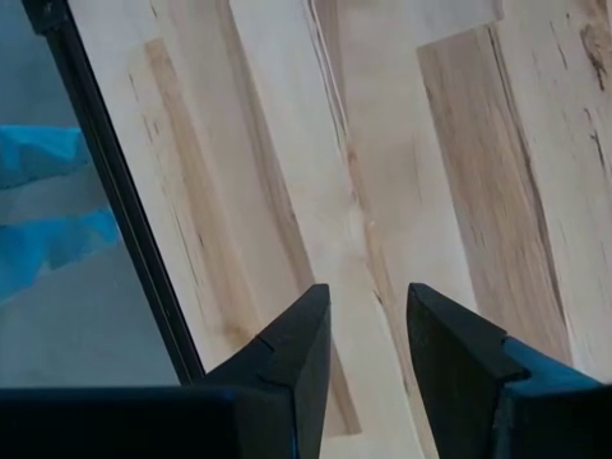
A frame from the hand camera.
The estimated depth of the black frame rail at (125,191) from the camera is 0.27 m.
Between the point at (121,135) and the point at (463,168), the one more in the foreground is the point at (463,168).
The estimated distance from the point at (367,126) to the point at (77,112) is 0.18 m.
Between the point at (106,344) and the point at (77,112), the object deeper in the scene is the point at (106,344).
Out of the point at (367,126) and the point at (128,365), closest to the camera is the point at (367,126).
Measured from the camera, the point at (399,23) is 0.21 m away.
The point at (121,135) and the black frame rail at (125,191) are 0.03 m apart.
